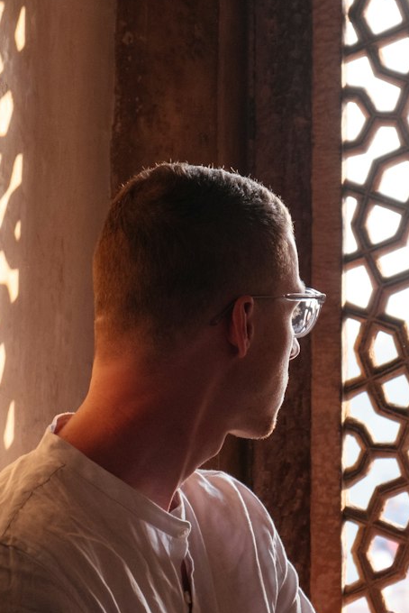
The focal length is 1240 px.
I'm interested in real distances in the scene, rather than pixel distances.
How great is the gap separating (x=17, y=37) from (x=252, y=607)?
98cm

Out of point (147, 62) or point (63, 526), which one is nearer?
point (63, 526)

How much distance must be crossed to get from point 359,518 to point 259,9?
113cm

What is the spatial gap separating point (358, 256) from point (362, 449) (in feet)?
1.36

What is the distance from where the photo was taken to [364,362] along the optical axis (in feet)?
8.71

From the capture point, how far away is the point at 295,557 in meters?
2.64

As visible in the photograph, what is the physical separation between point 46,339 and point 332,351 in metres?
0.74

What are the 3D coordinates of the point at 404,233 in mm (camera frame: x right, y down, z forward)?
(428, -154, 2667)

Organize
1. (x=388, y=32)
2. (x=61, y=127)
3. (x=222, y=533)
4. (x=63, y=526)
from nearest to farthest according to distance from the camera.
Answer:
(x=63, y=526)
(x=222, y=533)
(x=61, y=127)
(x=388, y=32)

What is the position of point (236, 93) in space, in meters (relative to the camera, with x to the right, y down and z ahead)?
(0.07, -0.46, 2.71)

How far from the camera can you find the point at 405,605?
426 cm

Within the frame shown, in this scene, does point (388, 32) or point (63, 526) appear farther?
point (388, 32)

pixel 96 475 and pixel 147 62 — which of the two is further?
pixel 147 62

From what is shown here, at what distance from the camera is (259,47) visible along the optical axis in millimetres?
2768

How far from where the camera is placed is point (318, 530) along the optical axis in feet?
8.67

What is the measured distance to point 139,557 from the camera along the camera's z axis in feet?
5.53

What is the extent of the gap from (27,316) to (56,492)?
503mm

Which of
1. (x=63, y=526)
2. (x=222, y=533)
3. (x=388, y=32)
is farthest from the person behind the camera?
(x=388, y=32)

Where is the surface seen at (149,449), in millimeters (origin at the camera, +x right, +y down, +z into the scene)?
(-78, 204, 1762)

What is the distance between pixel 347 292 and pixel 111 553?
3.95 ft

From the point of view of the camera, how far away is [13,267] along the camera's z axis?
6.57 ft

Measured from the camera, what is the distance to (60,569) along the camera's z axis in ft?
5.01

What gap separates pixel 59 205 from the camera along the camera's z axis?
7.45 ft
